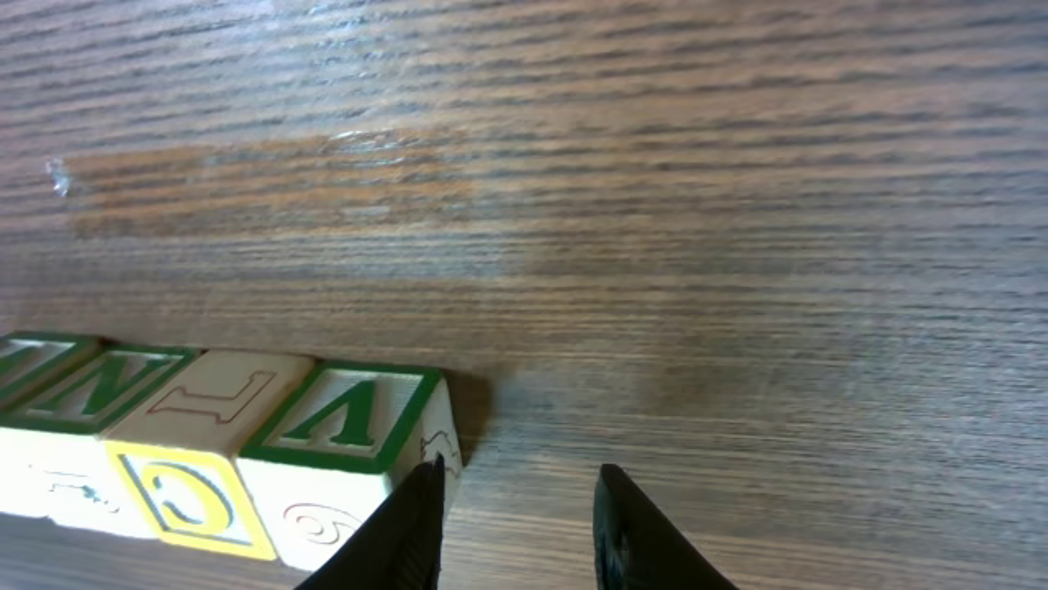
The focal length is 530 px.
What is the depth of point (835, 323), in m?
0.088
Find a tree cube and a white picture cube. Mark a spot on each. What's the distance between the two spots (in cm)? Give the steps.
Tree cube: pixel (176, 441), depth ≈ 9.3 cm
White picture cube: pixel (362, 425), depth ≈ 9.5 cm
Gap in the image plane ≈ 3.2 cm
Depth gap = 9.5 - 9.3 = 0.2 cm
Distance = √(gap in the image plane² + depth gap²) = √(3.2² + 0.2²) = 3.2 cm
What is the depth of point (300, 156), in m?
0.094
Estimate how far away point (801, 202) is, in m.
0.080
